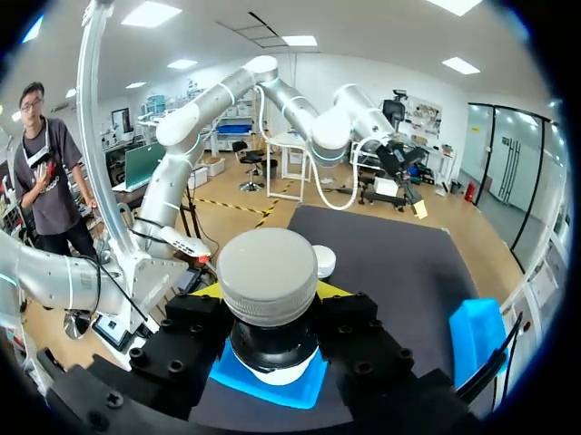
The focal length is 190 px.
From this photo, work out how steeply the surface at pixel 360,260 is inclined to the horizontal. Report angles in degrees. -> Approximately 0°.
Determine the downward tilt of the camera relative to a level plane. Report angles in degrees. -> Approximately 33°.
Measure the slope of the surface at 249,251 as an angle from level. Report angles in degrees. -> Approximately 12°.
